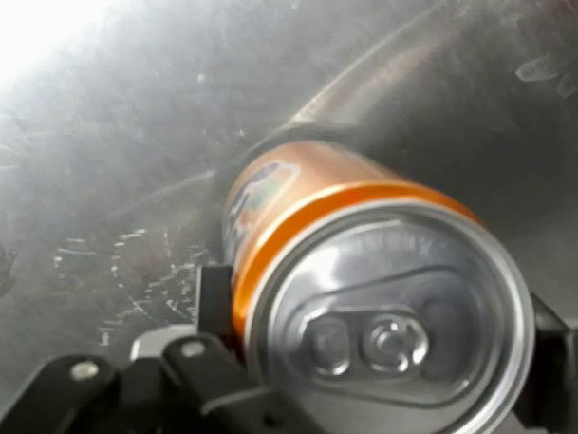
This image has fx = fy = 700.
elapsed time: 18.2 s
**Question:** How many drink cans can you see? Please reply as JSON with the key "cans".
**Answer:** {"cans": 1}

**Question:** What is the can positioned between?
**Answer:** The black gripper fingers

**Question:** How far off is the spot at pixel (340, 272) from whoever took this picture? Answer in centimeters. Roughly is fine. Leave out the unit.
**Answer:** 14

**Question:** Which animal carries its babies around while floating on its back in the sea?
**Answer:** The sea otter carries its pups on its chest while floating on its back.

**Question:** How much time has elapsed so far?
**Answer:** The elapsed time is 18.2 seconds.

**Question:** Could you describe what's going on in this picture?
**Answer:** A black robotic gripper is around an orange drink can with a silver top, seen from above. Behind it is a grey, metallic-looking surface with scratches and scuff marks. A bright glare washes out the upper left corner.

